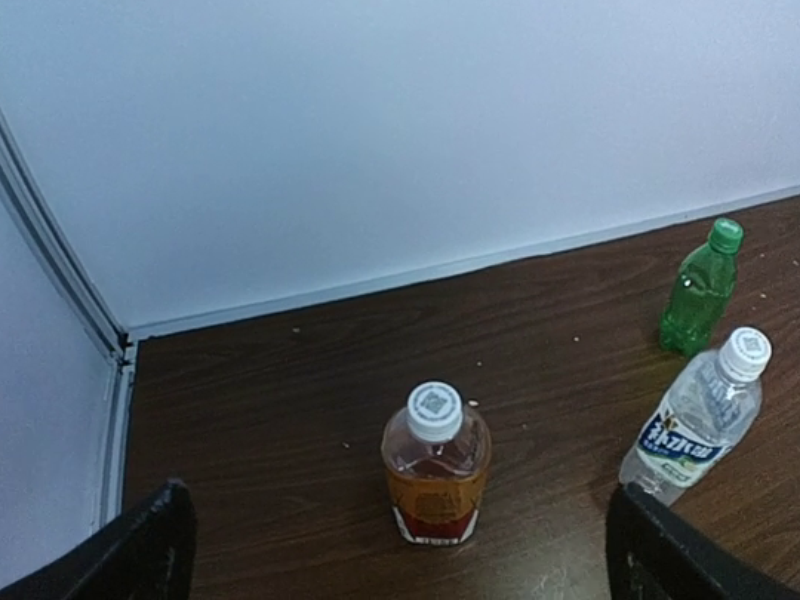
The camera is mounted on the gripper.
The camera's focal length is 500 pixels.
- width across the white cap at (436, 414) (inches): 1.2
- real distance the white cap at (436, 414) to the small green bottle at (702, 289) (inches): 12.4
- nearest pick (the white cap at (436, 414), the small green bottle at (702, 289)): white cap
